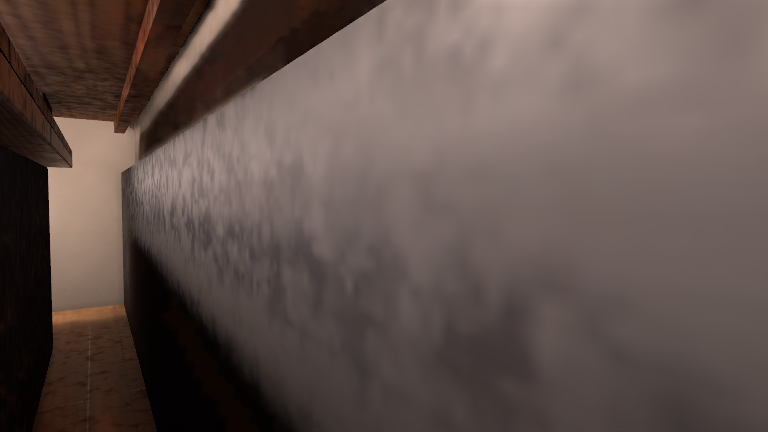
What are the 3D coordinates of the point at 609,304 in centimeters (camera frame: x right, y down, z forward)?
(7.8, 3.1, 15.0)

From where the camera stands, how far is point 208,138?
664mm

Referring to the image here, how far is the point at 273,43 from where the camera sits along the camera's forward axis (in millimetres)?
648

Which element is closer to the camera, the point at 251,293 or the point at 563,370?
the point at 563,370

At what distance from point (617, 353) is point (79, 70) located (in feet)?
5.484

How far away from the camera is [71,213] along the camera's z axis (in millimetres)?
2675

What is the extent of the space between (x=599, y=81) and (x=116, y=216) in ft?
10.540

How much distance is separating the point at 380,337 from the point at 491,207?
123 millimetres

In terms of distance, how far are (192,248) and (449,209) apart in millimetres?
694

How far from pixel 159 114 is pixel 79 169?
1.350 m

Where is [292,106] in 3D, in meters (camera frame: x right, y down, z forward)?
(-0.081, -0.097, 0.384)

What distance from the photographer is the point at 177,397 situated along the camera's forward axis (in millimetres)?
981

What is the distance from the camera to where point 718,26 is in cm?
12.2

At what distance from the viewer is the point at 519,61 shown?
0.589 feet

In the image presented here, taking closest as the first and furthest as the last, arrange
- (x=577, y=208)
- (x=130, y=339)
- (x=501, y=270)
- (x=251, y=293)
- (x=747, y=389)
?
1. (x=747, y=389)
2. (x=577, y=208)
3. (x=501, y=270)
4. (x=251, y=293)
5. (x=130, y=339)

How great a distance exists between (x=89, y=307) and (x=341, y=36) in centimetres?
313.9

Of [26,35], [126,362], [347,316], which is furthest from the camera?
[126,362]

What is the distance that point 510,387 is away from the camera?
0.613 ft

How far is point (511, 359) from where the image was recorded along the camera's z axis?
186mm

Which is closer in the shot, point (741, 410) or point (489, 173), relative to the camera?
point (741, 410)

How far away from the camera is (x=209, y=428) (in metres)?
0.702

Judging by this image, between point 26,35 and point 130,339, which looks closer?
point 26,35

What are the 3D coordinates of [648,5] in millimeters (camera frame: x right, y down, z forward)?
(84, -67, 138)
